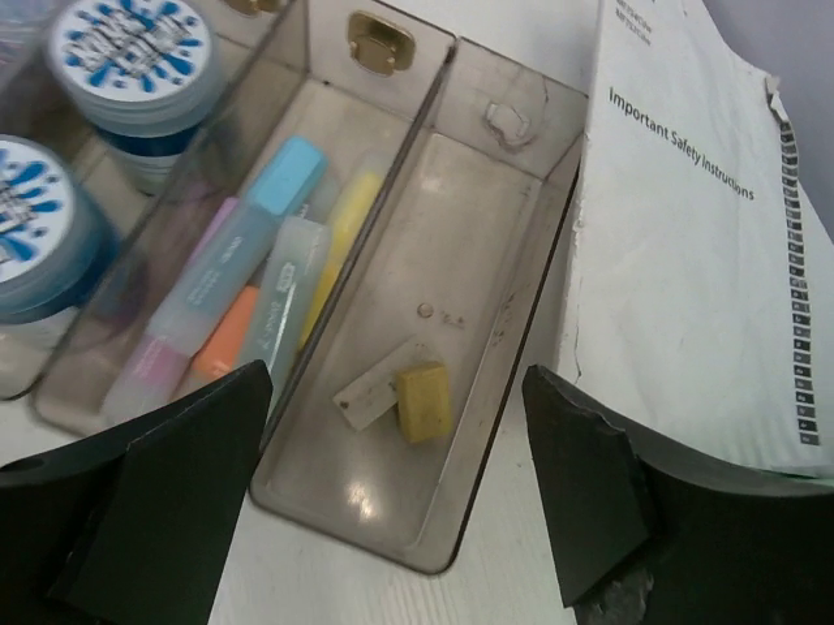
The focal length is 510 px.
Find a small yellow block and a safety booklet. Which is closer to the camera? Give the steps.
Small yellow block: pixel (424, 402), depth ≈ 23.4 cm
Safety booklet: pixel (691, 261), depth ≈ 26.4 cm
Compare the depths: 23.4 < 26.4
Closer: small yellow block
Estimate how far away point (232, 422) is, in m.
0.118
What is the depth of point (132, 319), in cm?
21.2
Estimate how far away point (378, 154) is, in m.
0.286
